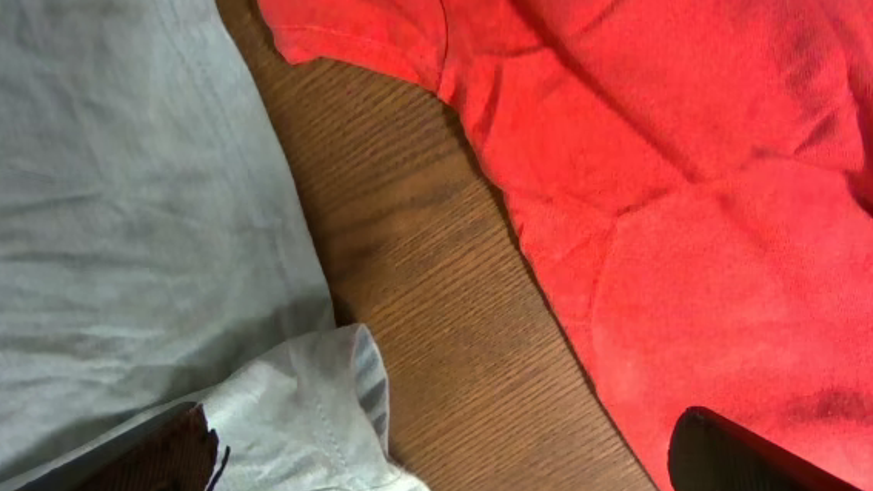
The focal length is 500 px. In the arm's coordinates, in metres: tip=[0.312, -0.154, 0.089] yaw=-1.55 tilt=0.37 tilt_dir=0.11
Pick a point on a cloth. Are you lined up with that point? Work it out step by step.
Cloth: pixel (696, 110)
Where the gripper would land: (450, 324)
Error right in the image: about 0.086 m
Error up in the image: about 0.079 m
Image right, in the arm's axes = (cos(yaw), sin(yaw)) = (cos(-1.55), sin(-1.55)) = (0.021, -1.000)
Image up, in the arm's axes = (-sin(yaw), cos(yaw)) = (1.000, 0.021)
Move = error right * image right + error up * image up = 0.086 * (0.021, -1.000) + 0.079 * (1.000, 0.021) = (0.081, -0.084) m
Goal = tip + move = (0.312, -0.154) + (0.081, -0.084) = (0.393, -0.238) m
Length of the move = sqrt(0.081^2 + (-0.084)^2) = 0.117 m
Lined up (within 0.02 m)? 0.117 >= 0.02, so no
